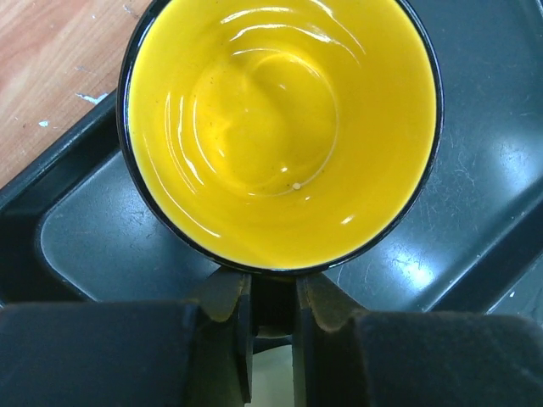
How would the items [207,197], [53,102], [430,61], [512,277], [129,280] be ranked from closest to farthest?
1. [430,61]
2. [207,197]
3. [53,102]
4. [129,280]
5. [512,277]

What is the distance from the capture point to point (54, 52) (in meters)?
0.145

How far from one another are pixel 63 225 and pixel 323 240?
131 millimetres

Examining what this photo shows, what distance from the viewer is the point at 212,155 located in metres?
0.120

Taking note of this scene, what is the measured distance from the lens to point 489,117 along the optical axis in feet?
0.697

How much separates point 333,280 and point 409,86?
136 millimetres

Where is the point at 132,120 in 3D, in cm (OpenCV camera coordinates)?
(-3.8, -2.3, 8.7)

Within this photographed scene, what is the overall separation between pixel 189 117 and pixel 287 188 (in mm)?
43

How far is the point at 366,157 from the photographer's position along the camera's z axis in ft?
0.367

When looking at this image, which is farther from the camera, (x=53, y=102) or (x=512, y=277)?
(x=512, y=277)

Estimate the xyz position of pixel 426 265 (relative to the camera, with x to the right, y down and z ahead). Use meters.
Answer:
(0.101, 0.040, 0.222)

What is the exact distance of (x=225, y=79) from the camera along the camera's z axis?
0.383ft

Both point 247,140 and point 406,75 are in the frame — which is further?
point 247,140

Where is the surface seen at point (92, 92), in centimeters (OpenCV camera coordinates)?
(-8.5, -5.3, 15.2)

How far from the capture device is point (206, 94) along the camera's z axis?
0.116 m

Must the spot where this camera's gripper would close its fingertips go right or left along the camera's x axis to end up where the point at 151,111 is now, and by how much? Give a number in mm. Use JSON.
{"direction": "left", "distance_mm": 35}

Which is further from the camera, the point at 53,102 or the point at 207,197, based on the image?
the point at 53,102

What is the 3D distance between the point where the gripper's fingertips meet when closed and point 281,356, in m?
0.068

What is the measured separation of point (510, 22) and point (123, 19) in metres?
0.222

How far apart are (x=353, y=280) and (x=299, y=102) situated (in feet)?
0.422

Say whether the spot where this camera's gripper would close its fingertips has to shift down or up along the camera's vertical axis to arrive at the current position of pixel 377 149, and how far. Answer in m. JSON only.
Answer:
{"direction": "up", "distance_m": 0.037}

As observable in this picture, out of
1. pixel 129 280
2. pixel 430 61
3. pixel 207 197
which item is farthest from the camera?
pixel 129 280

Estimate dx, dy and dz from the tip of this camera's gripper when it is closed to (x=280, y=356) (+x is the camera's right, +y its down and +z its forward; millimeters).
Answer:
(3, 62, 27)

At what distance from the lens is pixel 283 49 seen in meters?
0.116

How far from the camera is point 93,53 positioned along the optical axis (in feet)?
0.489

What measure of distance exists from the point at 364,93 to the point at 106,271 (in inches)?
5.87

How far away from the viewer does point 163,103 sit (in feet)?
0.327
